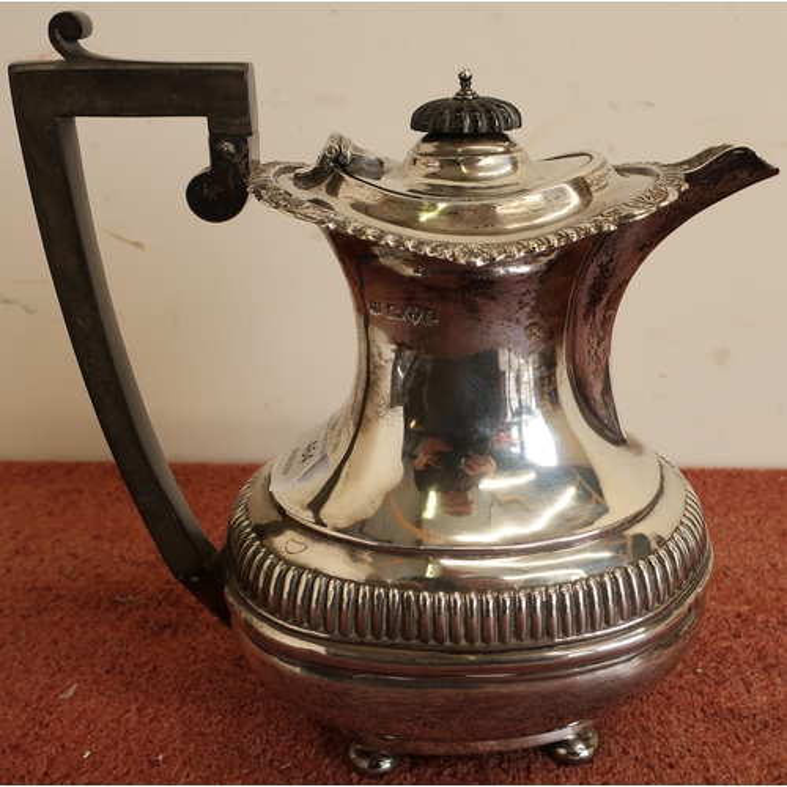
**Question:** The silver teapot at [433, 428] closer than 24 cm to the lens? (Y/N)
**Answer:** N

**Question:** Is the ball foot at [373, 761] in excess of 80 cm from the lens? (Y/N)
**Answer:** N

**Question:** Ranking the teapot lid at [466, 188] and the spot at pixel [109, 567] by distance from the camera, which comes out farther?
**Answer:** the spot at pixel [109, 567]

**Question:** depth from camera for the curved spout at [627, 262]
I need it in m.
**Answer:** 0.443 m

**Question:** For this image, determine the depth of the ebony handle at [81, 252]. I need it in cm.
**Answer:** 44.0 cm

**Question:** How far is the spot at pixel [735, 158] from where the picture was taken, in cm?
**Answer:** 42.8 cm

